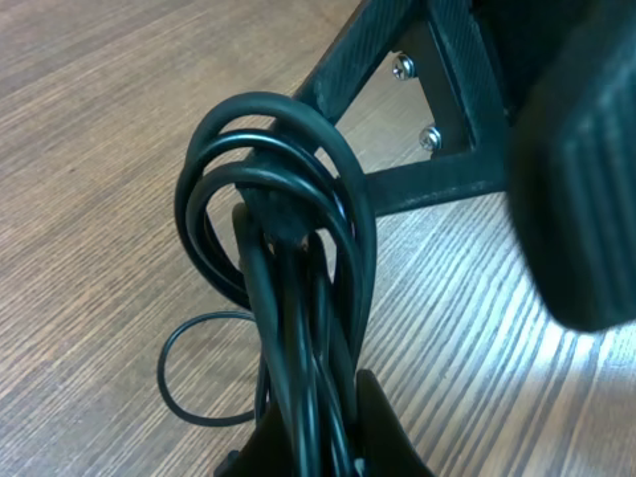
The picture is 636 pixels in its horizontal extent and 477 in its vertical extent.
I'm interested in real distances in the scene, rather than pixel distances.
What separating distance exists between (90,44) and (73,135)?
0.272 feet

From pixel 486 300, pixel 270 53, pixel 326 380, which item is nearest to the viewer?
pixel 326 380

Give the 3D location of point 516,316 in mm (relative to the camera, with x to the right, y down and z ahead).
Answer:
(137, 53, 290)

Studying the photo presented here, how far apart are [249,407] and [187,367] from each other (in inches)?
1.58

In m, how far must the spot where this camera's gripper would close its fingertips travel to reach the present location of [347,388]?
0.02

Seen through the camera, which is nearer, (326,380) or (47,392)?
(326,380)

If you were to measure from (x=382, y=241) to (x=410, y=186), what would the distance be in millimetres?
194

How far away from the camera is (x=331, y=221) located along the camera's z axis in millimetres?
86

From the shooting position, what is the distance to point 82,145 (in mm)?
282

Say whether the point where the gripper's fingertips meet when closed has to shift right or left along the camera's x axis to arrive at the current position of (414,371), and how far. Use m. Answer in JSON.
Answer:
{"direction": "right", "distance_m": 0.056}

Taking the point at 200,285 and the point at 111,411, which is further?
the point at 200,285

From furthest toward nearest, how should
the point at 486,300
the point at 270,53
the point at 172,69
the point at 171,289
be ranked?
the point at 270,53
the point at 172,69
the point at 486,300
the point at 171,289

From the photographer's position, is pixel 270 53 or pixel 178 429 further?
pixel 270 53

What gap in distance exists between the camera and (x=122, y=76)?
1.021ft

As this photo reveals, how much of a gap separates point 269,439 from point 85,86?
313 mm

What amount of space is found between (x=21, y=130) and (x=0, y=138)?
1.2 centimetres

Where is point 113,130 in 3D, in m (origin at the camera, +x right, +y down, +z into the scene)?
(-0.136, -0.072, 0.291)

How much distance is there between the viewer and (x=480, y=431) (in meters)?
0.25

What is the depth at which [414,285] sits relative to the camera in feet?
0.93

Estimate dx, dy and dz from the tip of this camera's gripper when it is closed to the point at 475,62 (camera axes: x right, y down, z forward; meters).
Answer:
(0.037, -0.078, 0.012)

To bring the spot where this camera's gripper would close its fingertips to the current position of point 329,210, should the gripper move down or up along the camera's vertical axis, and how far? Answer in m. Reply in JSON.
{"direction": "up", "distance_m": 0.040}

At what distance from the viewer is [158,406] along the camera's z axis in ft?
0.74

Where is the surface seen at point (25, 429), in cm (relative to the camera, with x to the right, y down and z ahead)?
(-14.1, 9.2, 21.1)

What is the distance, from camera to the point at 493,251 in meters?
0.31

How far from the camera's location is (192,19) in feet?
1.14

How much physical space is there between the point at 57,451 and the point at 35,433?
14 mm

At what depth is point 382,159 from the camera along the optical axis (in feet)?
1.06
